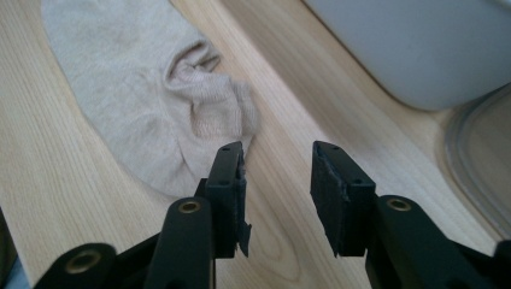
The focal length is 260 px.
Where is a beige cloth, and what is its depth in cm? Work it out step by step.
Pixel: (168, 111)
Edges: (90, 121), (197, 31)
Size in the image = √((197 - 90)² + (121 - 31)²) = 140 px
True size ≈ 8.8 cm
Depth = focal length × true size / size in the image = 260 × 8.8 / 140 = 16.3 cm
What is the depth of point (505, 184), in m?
0.139
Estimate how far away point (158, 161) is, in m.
0.150
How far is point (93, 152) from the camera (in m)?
0.154
